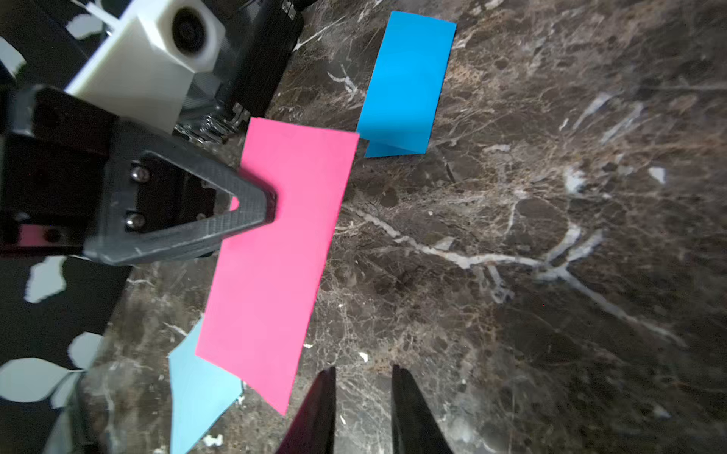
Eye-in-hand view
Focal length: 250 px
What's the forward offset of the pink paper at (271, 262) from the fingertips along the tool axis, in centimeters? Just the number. 3.7
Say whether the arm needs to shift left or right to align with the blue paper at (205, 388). left
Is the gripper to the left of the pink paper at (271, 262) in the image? no
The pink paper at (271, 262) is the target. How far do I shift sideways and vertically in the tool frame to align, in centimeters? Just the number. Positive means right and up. -4.2, 2.4
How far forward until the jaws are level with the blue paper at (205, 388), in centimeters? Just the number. 10.7
